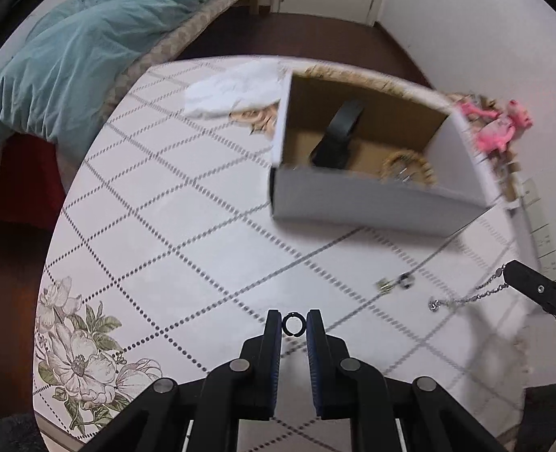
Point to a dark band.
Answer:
(338, 139)

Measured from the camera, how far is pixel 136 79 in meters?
0.344

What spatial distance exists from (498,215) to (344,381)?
1.044 feet

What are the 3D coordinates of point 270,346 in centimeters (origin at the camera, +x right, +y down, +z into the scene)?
(-0.3, 4.7, 8.9)

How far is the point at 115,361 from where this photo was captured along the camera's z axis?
0.148 m

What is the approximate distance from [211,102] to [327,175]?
20.0cm

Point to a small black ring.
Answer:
(292, 324)

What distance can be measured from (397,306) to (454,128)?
0.615 feet

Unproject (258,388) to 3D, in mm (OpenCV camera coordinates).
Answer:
(-7, 53, 69)

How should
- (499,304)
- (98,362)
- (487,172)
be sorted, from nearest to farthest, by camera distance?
(98,362)
(499,304)
(487,172)

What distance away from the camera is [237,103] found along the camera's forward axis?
0.868 feet

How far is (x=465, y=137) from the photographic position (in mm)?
180

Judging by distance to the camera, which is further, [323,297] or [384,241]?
[384,241]

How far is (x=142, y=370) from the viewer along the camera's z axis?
0.485ft

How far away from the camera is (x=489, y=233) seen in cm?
21.6

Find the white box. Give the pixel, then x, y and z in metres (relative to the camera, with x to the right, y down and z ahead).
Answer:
(375, 203), at (0.070, -0.017, 0.171)

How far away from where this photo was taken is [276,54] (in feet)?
3.800

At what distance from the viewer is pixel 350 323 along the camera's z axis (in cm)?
17.2

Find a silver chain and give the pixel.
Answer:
(476, 297)

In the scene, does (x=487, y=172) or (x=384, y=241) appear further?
(x=487, y=172)

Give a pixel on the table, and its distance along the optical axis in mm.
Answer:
(160, 236), 196 mm

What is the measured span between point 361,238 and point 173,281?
159 millimetres
